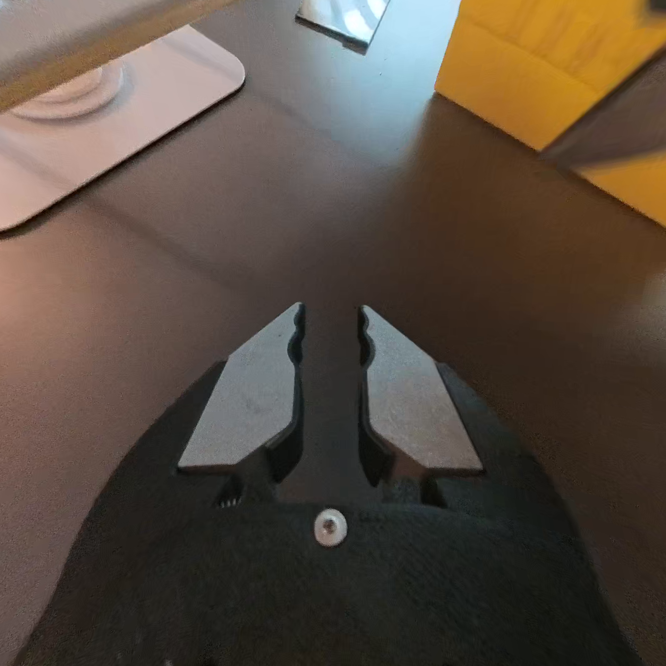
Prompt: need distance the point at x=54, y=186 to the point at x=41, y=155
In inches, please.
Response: 1.1

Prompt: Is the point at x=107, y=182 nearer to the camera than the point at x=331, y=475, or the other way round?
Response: point at x=331, y=475

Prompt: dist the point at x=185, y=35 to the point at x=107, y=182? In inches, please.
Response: 6.1

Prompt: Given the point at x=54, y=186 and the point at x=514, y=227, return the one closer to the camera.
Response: point at x=54, y=186

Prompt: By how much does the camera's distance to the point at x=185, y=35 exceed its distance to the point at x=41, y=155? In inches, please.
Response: 2.1

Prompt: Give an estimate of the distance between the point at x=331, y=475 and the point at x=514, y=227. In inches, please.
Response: 8.5

